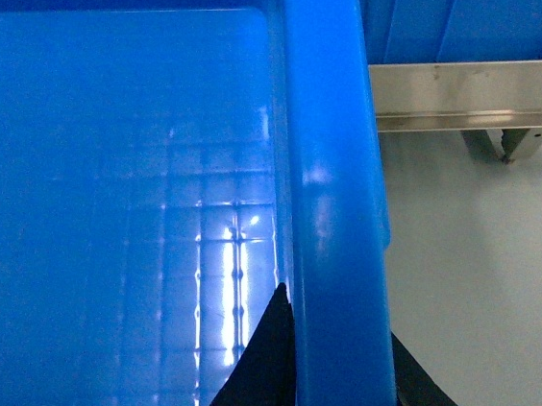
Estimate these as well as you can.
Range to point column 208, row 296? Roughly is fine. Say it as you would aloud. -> Twenty-two centimetres.
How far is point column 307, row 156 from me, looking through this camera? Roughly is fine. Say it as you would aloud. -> Seven centimetres.
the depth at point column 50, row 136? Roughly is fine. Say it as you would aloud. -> Twenty-five centimetres.
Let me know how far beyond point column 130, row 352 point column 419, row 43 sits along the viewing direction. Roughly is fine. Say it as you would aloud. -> Twenty-four centimetres.
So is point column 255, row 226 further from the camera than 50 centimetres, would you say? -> No.
